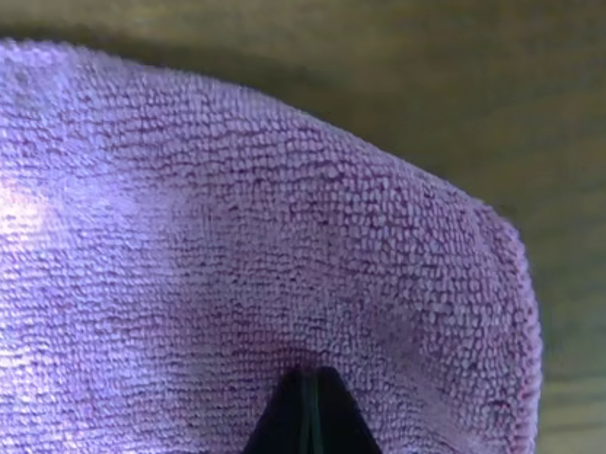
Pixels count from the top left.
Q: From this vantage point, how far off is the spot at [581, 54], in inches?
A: Its depth is about 3.8 in.
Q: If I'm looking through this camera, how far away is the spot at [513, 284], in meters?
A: About 0.088 m from the camera.
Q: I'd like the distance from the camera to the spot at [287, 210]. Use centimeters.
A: Somewhere near 8.9 cm.
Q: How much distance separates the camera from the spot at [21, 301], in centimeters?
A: Its depth is about 9.2 cm.
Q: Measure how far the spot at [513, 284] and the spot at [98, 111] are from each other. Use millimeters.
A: Close to 82 mm.
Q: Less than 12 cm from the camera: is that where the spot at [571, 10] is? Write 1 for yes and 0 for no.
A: 1
